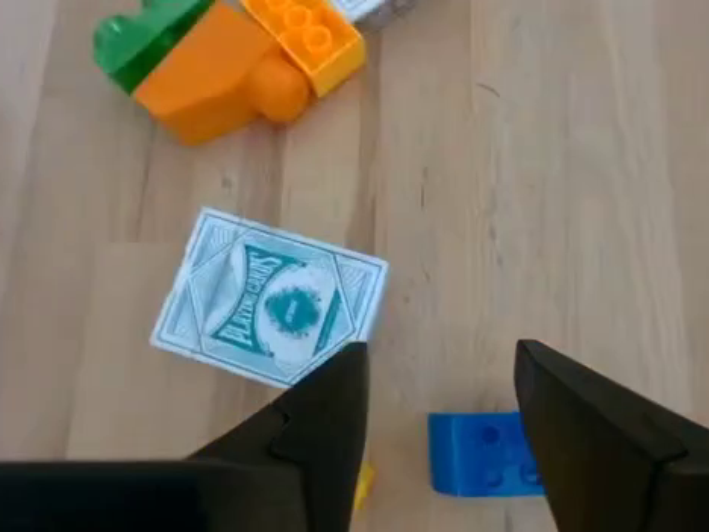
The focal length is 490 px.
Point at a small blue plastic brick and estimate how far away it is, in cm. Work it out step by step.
Location: (482, 453)
Endpoints: (486, 413), (486, 496)
Size in the image = 496 - 413 = 83 px
Physical size ≈ 3.1 cm
Depth = focal length * physical size / size in the image = 490 * 3.1 / 83 = 18.3 cm
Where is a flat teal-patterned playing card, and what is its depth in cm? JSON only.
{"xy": [270, 303], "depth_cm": 20.9}
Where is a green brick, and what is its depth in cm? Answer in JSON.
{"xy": [152, 40], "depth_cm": 22.6}
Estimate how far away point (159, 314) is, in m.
0.211
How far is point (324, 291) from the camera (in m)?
0.208
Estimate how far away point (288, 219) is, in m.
0.237
